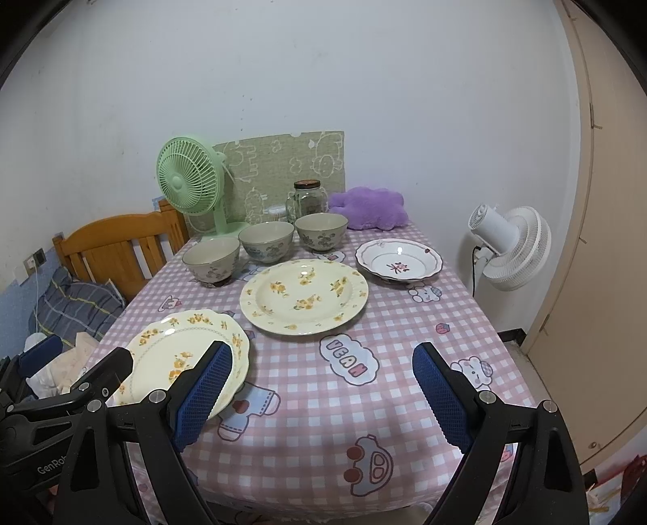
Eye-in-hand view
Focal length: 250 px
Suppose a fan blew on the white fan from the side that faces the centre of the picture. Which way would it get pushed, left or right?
right

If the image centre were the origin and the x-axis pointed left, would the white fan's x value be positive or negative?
negative

